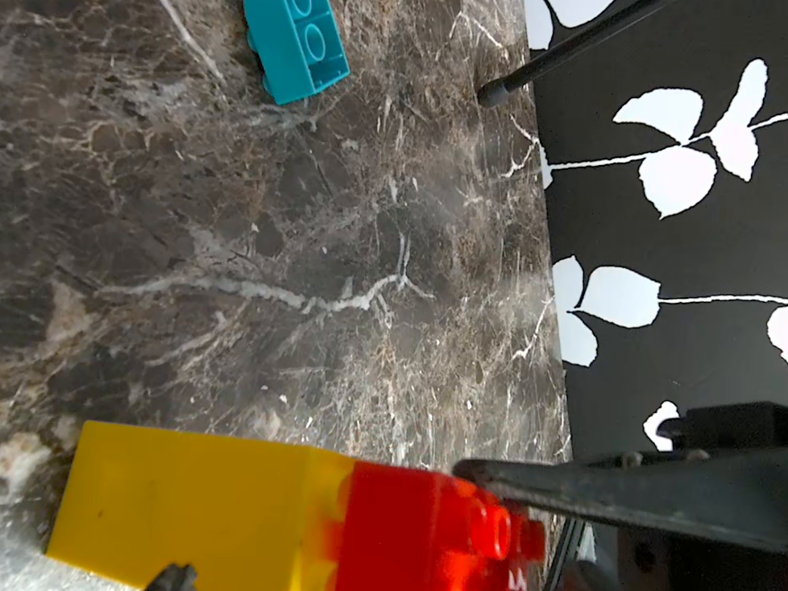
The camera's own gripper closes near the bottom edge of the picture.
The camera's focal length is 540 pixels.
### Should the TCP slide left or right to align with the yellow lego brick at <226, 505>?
left

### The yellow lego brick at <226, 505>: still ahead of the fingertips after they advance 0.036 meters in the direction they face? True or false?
false

